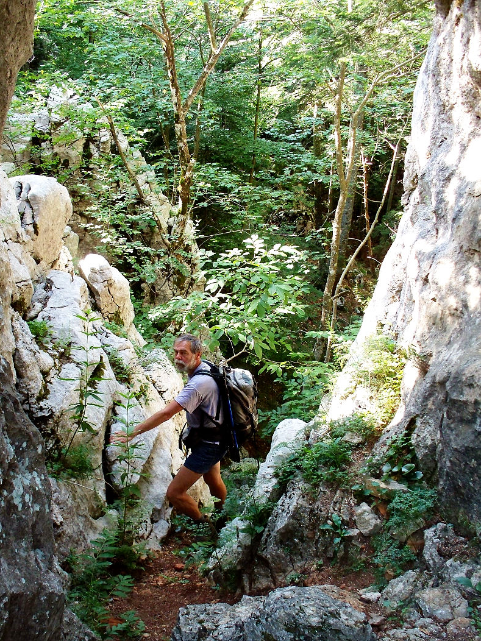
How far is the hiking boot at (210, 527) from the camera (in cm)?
505.0
